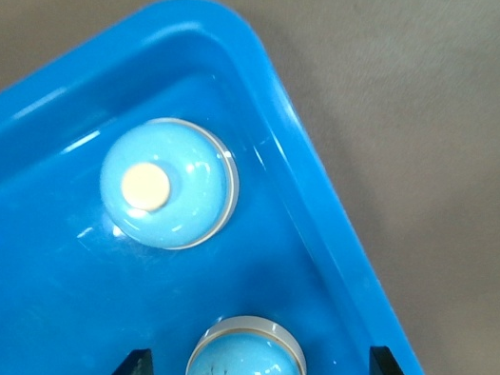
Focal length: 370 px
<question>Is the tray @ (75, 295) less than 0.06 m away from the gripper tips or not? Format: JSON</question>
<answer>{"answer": false}</answer>
